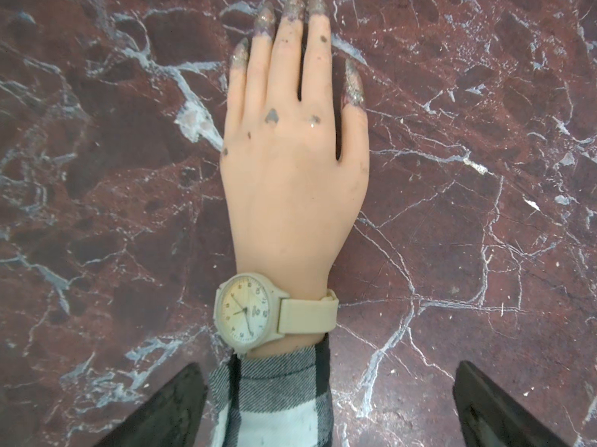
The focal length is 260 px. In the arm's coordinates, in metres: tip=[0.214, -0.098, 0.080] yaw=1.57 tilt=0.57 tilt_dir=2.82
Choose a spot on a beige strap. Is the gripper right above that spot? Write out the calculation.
Beige strap: at (304, 316)
Going straight down, the gripper lands at: (315, 344)
Offset right in the picture ≈ -0.006 m
Offset up in the picture ≈ 0.014 m
Picture right, in the arm's axes = (cos(yaw), sin(yaw)) = (cos(1.57), sin(1.57)) = (0.001, 1.000)
Picture up, in the arm's axes = (-sin(yaw), cos(yaw)) = (-1.000, 0.001)
Move = offset right × picture right + offset up × picture up = -0.006 × (0.001, 1.000) + 0.014 × (-1.000, 0.001) = (-0.014, -0.006) m
Target = tip + move = (0.214, -0.098) + (-0.014, -0.006) = (0.200, -0.104) m
Length of the move = √((-0.014)² + (-0.006)²) = 0.015 m
Lined up (within 0.02 m)? 0.015 < 0.02, so yes
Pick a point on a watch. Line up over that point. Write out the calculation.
Watch: at (258, 313)
Going straight down, the gripper lands at: (315, 344)
Offset right in the picture ≈ -0.026 m
Offset up in the picture ≈ 0.016 m
Picture right, in the arm's axes = (cos(yaw), sin(yaw)) = (cos(1.57), sin(1.57)) = (0.001, 1.000)
Picture up, in the arm's axes = (-sin(yaw), cos(yaw)) = (-1.000, 0.001)
Move = offset right × picture right + offset up × picture up = -0.026 × (0.001, 1.000) + 0.016 × (-1.000, 0.001) = (-0.016, -0.026) m
Target = tip + move = (0.214, -0.098) + (-0.016, -0.026) = (0.198, -0.124) m
Length of the move = √((-0.016)² + (-0.026)²) = 0.031 m
Lined up already (within 0.02 m)? 0.031 ≥ 0.02, so no
